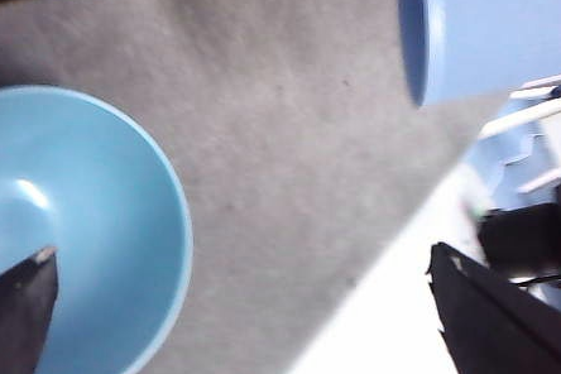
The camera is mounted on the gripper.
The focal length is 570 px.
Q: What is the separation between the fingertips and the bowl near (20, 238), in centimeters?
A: About 16.7 centimeters from the bowl near (20, 238).
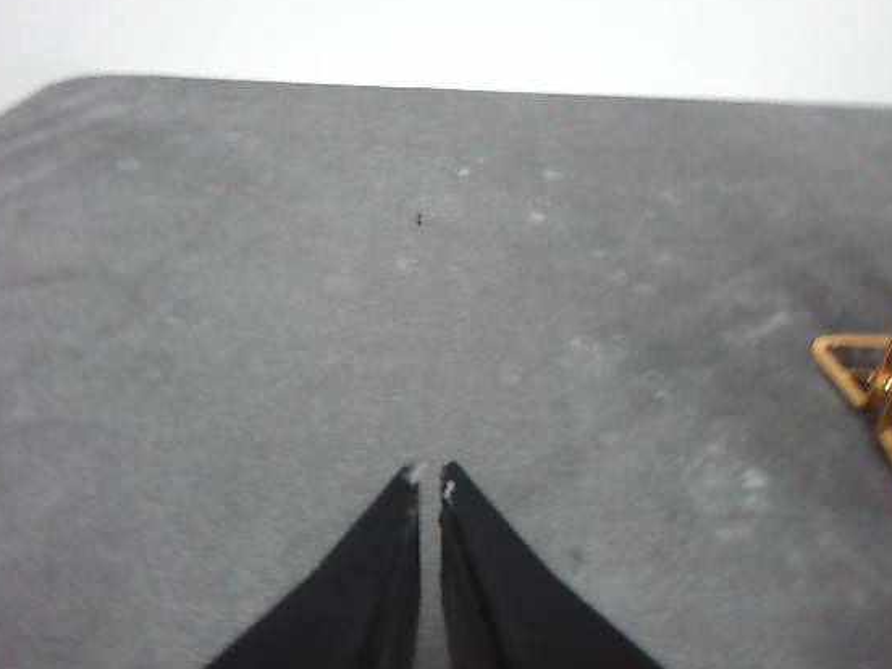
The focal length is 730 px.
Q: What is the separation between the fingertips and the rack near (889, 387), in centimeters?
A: About 26.7 centimeters from the rack near (889, 387).
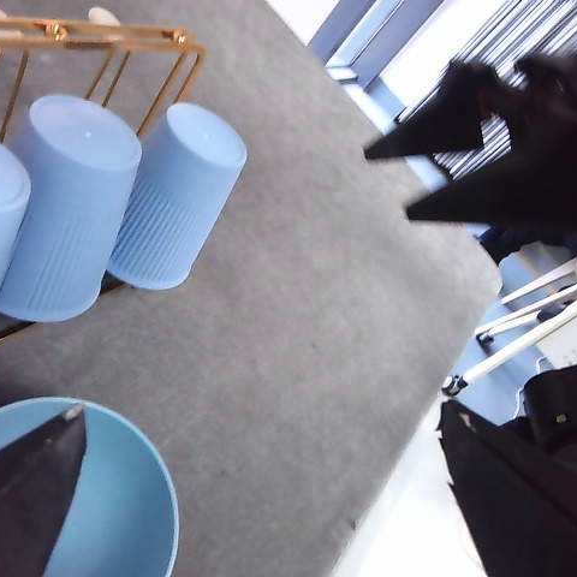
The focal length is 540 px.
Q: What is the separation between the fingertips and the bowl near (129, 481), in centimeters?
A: About 21.0 centimeters from the bowl near (129, 481).
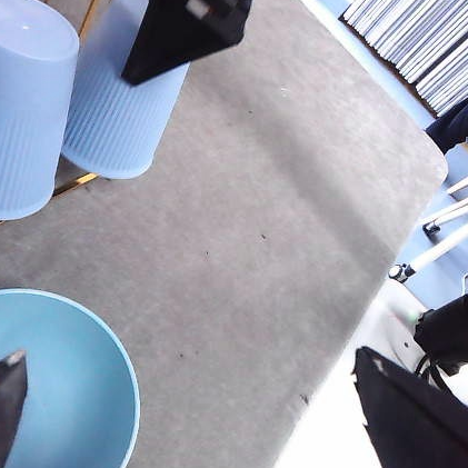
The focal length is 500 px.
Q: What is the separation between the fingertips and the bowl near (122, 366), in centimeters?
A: About 17.6 centimeters from the bowl near (122, 366).
